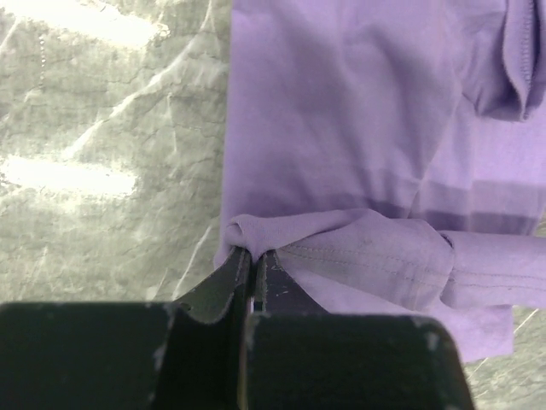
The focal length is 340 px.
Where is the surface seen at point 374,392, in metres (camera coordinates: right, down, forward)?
(0.009, 0.016, 0.029)

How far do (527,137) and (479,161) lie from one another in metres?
0.035

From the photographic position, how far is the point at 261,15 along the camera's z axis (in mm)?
147

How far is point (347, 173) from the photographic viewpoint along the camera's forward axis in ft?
0.602

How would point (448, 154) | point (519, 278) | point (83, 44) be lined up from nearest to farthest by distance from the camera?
point (83, 44) → point (519, 278) → point (448, 154)

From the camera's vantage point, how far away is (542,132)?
8.26 inches

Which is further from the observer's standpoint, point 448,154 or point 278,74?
point 448,154

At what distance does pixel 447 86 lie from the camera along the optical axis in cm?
17.2

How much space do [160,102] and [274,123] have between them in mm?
55

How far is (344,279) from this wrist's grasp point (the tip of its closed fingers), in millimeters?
43

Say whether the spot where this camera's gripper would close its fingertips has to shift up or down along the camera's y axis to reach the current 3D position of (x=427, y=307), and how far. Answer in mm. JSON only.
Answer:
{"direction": "down", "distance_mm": 32}

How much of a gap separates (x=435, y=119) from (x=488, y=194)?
78 millimetres

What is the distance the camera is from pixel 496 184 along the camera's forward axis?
217 millimetres

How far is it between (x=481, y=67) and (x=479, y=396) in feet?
1.029

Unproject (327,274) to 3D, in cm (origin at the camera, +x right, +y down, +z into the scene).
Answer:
(2.6, 3.1, 15.5)

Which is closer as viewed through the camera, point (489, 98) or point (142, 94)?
point (142, 94)

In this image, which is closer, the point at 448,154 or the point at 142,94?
the point at 142,94

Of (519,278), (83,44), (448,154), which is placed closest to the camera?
(83,44)

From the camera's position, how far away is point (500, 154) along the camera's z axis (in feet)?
0.685

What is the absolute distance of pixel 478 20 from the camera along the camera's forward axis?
168 mm

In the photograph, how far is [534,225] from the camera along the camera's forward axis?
0.234 meters

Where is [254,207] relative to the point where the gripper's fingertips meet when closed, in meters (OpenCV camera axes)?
(-0.003, -0.018, 0.030)

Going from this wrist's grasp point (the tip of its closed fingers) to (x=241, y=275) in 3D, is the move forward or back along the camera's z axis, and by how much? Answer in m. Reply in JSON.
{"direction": "back", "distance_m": 0.048}

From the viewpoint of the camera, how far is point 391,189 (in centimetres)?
19.2

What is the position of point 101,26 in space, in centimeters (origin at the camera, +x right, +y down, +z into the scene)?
(-7.2, -7.6, 14.0)

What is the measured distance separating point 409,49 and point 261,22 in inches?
2.88

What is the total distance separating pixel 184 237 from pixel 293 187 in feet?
0.218
